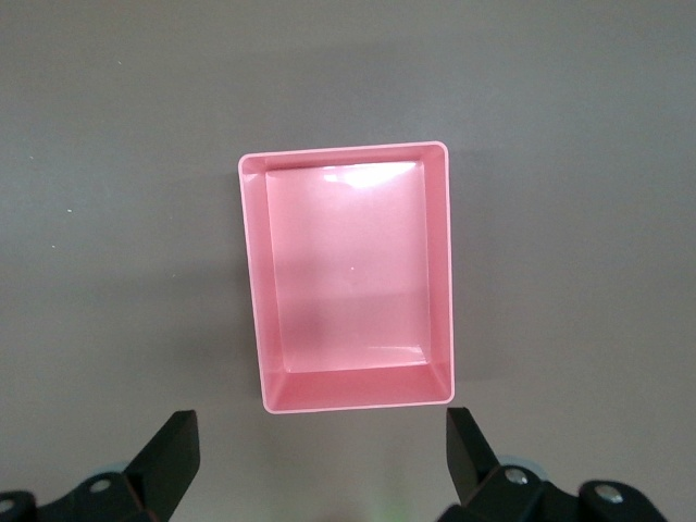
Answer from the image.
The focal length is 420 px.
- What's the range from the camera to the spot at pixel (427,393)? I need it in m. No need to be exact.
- It's roughly 0.55 m from the lens.
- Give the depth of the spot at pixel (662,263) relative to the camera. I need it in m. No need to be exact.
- I'd estimate 0.60 m.
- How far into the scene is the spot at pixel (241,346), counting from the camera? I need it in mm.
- It's roughly 622 mm from the lens.
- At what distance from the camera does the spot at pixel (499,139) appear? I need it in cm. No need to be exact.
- That's 57 cm.
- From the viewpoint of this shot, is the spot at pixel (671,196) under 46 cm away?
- nope
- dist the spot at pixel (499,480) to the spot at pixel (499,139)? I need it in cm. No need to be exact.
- approx 54 cm
